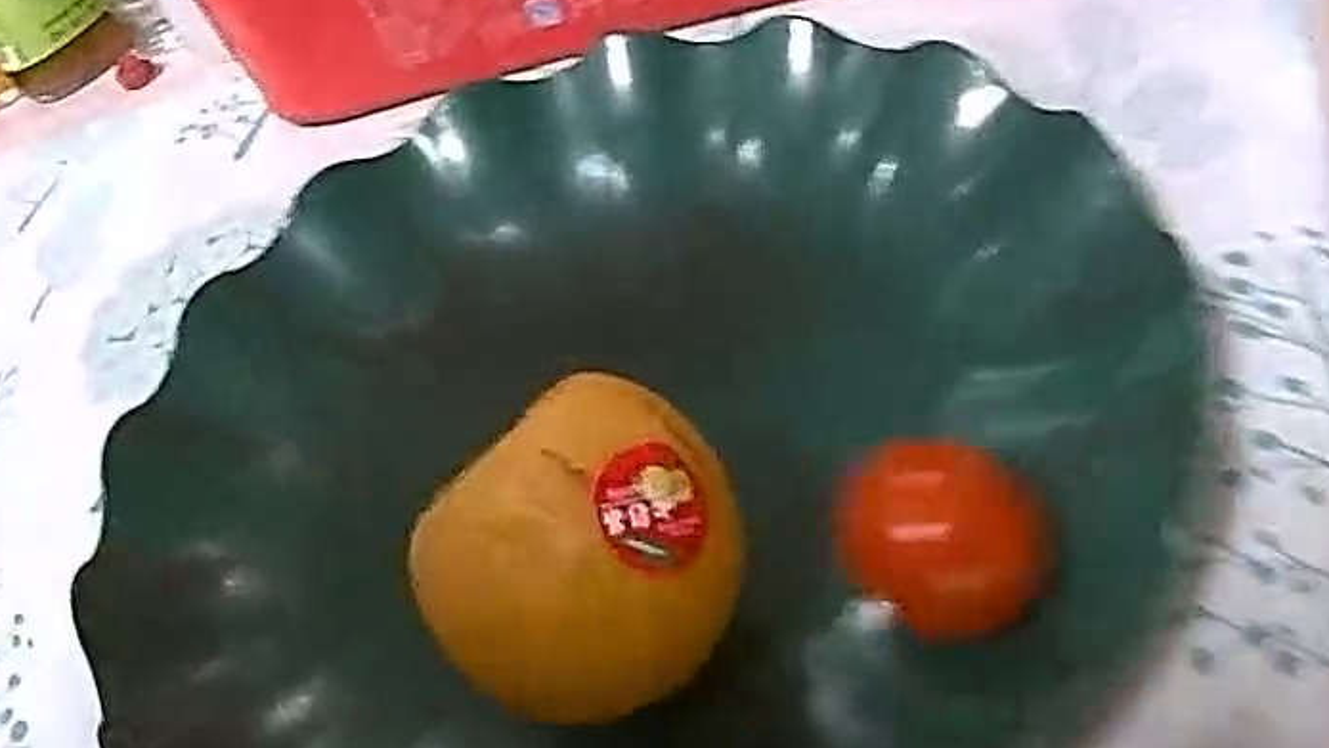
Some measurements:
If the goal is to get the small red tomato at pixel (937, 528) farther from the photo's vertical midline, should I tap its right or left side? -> left
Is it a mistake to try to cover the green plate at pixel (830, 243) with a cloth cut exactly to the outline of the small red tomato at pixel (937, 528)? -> yes
